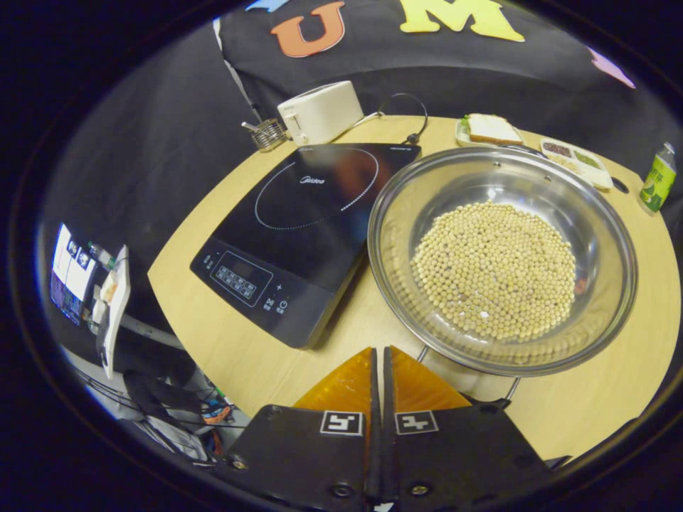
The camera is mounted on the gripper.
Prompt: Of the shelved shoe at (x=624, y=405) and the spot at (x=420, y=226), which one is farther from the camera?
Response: not in frame

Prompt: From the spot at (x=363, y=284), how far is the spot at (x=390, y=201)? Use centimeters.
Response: 11 cm

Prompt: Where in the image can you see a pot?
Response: (x=499, y=259)

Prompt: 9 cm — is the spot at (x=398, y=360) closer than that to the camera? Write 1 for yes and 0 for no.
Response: 0

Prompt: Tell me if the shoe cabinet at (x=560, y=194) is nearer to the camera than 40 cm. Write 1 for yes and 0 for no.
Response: no shoe cabinet visible

